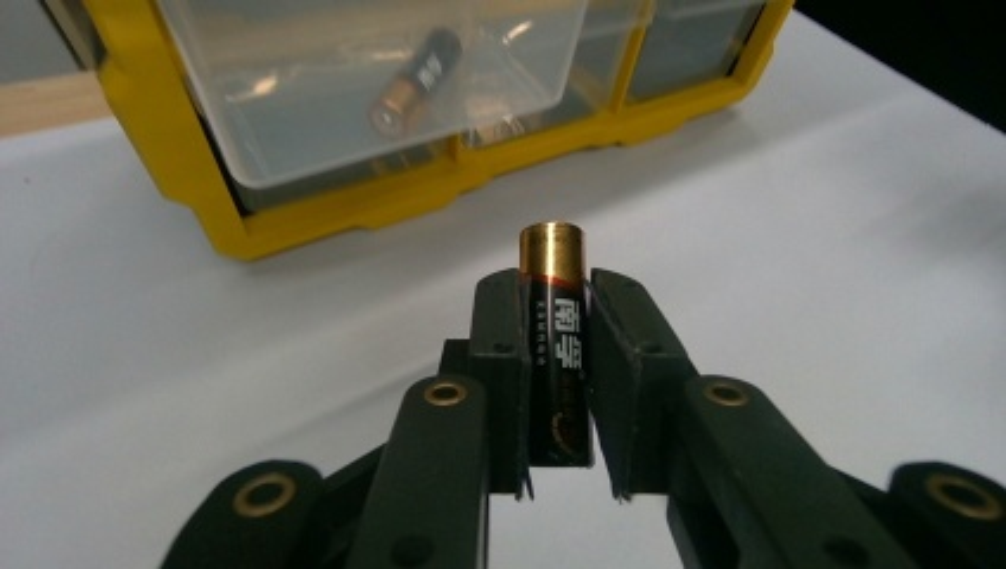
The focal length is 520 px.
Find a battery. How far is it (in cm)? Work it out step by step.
Position in the image: (554, 283)
Opposite edges: (550, 223), (562, 464)
Span in the image = sqrt((562 - 550)^2 + (464 - 223)^2) = 241 px
Physical span ≈ 4.4 cm
Distance from the camera = focal length * physical span / span in the image = 520 * 4.4 / 241 = 9.5 cm
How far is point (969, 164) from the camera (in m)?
0.401
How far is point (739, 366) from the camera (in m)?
0.271
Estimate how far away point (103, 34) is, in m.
0.168
